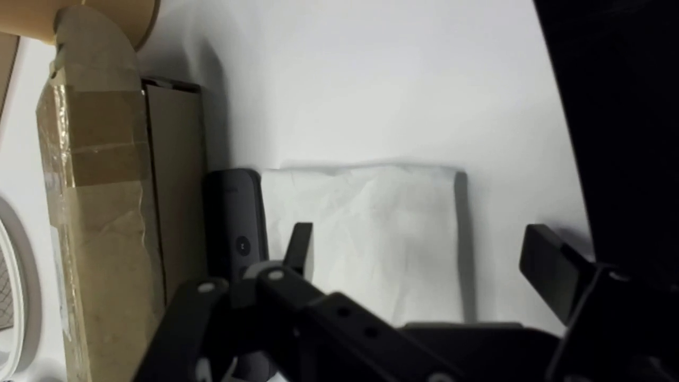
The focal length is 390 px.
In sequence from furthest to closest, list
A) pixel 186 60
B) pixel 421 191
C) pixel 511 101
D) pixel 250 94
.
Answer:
pixel 186 60
pixel 250 94
pixel 421 191
pixel 511 101

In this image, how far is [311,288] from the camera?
108mm

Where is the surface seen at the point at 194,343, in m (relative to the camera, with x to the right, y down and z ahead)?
(-0.033, 0.034, 0.087)

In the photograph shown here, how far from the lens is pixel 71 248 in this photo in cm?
20.4

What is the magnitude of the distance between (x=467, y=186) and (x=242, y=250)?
14.4 centimetres

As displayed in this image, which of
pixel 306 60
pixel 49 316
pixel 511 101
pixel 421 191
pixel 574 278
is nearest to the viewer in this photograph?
pixel 574 278

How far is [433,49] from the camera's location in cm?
18.6

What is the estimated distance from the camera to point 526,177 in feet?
0.56

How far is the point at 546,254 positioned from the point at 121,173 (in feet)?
0.67

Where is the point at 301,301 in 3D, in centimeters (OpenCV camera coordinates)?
(-1.0, 2.8, 9.9)

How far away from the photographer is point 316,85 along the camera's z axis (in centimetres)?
22.1

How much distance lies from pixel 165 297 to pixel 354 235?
116 millimetres

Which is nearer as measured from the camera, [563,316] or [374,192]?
[563,316]

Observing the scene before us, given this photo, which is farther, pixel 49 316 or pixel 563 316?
pixel 49 316

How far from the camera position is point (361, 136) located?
210mm

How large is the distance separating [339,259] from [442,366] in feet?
0.49

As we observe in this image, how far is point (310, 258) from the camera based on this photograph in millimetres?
143

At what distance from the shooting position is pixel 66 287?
246 millimetres

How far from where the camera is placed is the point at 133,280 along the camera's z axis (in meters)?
0.21

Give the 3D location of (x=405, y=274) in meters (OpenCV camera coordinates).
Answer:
(0.033, 0.042, 0.200)

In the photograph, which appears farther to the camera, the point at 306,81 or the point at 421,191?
the point at 306,81

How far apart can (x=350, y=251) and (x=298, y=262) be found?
0.09 metres

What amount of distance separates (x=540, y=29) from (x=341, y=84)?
3.85 inches
